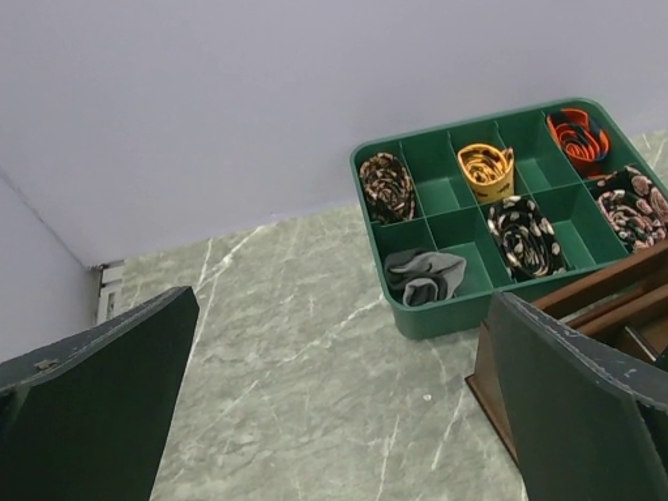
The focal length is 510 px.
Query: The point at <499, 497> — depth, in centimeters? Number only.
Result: 43.7
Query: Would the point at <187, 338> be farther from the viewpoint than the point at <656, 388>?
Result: Yes
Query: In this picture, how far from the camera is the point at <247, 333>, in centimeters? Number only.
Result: 57.7
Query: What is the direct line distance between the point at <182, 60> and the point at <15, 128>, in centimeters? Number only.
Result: 18.7
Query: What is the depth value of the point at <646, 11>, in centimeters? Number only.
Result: 52.7
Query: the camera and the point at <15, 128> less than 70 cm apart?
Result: Yes
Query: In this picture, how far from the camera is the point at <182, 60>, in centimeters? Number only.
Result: 50.1
